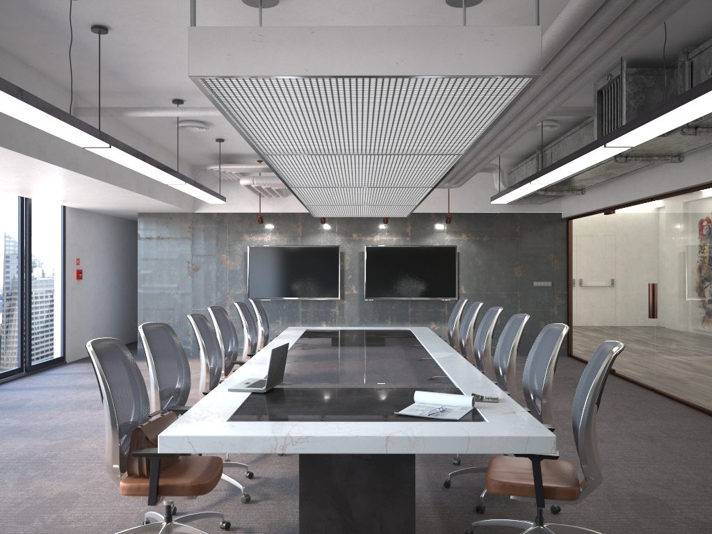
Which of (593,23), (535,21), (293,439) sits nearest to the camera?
(535,21)

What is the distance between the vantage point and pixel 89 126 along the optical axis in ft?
14.0

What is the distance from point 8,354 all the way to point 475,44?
8.41 meters

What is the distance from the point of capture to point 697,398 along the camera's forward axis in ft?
22.1

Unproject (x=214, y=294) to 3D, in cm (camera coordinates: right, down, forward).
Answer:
(-250, 49, 1091)

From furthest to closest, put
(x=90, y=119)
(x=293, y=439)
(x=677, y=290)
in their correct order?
(x=677, y=290) → (x=90, y=119) → (x=293, y=439)

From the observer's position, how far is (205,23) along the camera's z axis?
14.9 ft

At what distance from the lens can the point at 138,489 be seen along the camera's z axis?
3.10m

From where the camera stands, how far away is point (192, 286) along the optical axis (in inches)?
430

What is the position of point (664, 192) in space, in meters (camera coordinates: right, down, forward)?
(3.61, -0.88, 7.22)

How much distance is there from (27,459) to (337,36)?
4.41m

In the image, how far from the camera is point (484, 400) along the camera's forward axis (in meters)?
3.68

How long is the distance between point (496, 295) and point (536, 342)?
21.6ft

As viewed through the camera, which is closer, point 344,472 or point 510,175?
point 344,472

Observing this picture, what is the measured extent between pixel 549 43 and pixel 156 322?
3171 millimetres

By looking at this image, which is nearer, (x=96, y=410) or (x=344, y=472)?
(x=344, y=472)

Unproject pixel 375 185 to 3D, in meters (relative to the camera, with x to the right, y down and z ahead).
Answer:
(0.18, -0.74, 5.65)

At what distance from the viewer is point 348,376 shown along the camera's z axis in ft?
15.0

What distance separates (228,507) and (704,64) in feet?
15.5

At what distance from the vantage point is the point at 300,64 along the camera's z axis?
94.2 inches

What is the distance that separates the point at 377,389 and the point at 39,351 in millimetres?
7158

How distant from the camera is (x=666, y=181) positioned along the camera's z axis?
718 centimetres

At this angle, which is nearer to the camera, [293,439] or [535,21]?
[535,21]
